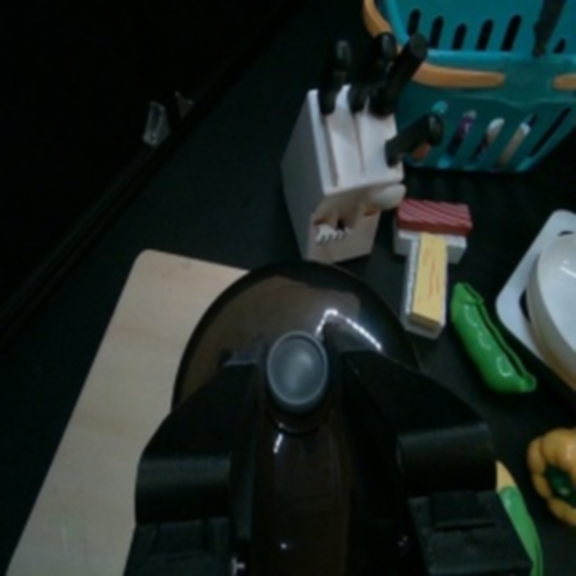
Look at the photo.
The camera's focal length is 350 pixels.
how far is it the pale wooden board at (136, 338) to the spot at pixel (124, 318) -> About 21 mm
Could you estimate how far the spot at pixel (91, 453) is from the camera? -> About 277 mm
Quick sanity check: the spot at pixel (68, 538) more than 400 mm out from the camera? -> No
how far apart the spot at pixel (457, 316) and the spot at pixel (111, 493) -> About 305 mm
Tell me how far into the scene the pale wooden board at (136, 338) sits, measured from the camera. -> About 318 mm
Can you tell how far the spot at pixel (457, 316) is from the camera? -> About 312 mm
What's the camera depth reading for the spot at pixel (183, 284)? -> About 342 mm
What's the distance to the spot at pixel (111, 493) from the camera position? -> About 265 mm
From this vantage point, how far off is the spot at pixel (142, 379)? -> About 302 mm
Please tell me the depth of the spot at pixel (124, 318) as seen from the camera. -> About 326 mm
